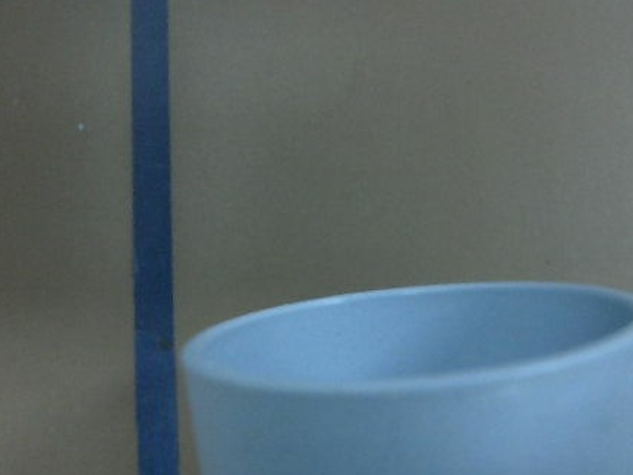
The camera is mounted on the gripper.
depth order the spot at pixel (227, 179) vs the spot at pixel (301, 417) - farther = spot at pixel (227, 179)
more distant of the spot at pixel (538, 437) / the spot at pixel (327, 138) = spot at pixel (327, 138)
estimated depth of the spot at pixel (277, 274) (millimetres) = 180
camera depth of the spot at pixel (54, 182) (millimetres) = 185
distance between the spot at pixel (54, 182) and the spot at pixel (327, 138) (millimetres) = 73
